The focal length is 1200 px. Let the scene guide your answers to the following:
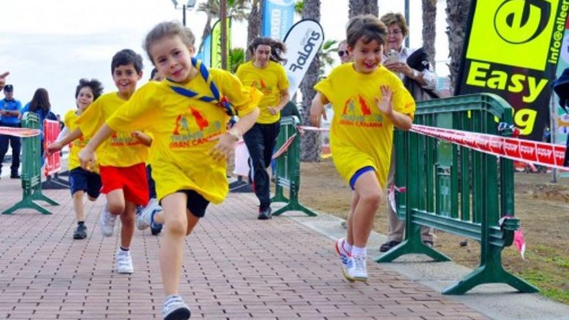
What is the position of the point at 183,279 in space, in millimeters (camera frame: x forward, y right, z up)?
(8242, -691, -822)

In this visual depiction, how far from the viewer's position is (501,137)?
7070 mm

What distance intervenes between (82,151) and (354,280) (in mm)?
2259

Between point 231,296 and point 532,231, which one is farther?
point 532,231

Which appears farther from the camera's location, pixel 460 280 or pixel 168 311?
pixel 460 280

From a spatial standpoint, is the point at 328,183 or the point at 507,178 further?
the point at 328,183

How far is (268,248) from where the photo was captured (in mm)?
10391

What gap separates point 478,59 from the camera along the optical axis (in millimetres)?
10023

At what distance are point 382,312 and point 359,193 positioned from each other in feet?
4.42

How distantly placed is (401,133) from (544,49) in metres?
1.42

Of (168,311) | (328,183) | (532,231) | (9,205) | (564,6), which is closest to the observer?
(168,311)

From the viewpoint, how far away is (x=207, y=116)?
22.0 feet

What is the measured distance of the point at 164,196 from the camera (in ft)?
21.6

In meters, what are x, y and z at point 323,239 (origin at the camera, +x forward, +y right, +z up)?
(11.26, 0.37, -0.75)

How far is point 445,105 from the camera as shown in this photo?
8.38m

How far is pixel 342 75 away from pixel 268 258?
1.97 m

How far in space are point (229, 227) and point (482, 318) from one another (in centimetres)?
625

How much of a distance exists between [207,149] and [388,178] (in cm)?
354

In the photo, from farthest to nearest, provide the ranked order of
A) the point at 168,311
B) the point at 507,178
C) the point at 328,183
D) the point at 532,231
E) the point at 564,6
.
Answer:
the point at 328,183 > the point at 532,231 > the point at 564,6 > the point at 507,178 > the point at 168,311

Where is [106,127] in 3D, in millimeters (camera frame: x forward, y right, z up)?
(6879, -1022, 185)

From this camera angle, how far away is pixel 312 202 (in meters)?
17.6

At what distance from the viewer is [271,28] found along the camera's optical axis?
22.8 meters

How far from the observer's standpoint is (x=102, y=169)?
9.30 metres
